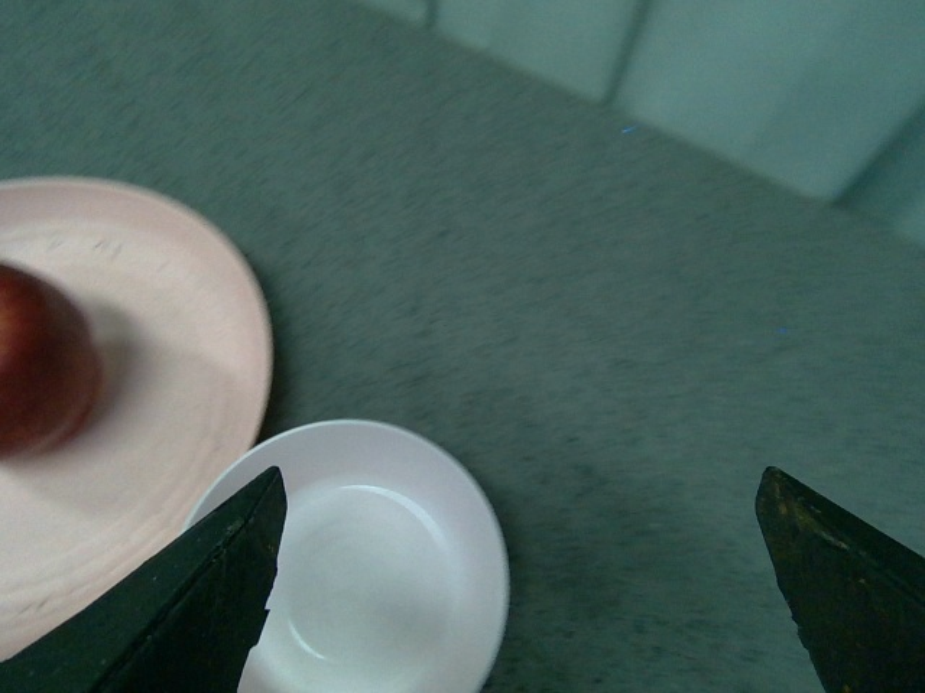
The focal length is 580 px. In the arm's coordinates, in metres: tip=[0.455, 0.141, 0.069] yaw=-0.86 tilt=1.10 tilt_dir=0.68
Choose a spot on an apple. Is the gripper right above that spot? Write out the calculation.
Apple: pixel (49, 360)
Where the gripper would land: (454, 616)
Offset right in the image ~ -0.165 m
Offset up in the image ~ 0.081 m
Image right, in the arm's axes = (cos(yaw), sin(yaw)) = (cos(-0.86), sin(-0.86)) = (0.652, -0.758)
Image up, in the arm's axes = (-sin(yaw), cos(yaw)) = (0.758, 0.652)
Move = offset right * image right + offset up * image up = -0.165 * (0.652, -0.758) + 0.081 * (0.758, 0.652) = (-0.046, 0.178) m
Goal = tip + move = (0.455, 0.141) + (-0.046, 0.178) = (0.409, 0.319) m
Distance to move = sqrt((-0.046)**2 + 0.178**2) = 0.184 m
Lined up (within 0.02 m)? 0.184 >= 0.02, so no
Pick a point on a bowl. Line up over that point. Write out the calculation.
Bowl: pixel (386, 602)
Where the gripper would land: (454, 616)
Offset right in the image ~ -0.028 m
Offset up in the image ~ 0.006 m
Image right, in the arm's axes = (cos(yaw), sin(yaw)) = (cos(-0.86), sin(-0.86)) = (0.652, -0.758)
Image up, in the arm's axes = (-sin(yaw), cos(yaw)) = (0.758, 0.652)
Move = offset right * image right + offset up * image up = -0.028 * (0.652, -0.758) + 0.006 * (0.758, 0.652) = (-0.014, 0.025) m
Goal = tip + move = (0.455, 0.141) + (-0.014, 0.025) = (0.441, 0.166) m
Distance to move = sqrt((-0.014)**2 + 0.025**2) = 0.029 m
Lined up before the move (within 0.02 m)? 0.029 >= 0.02, so no
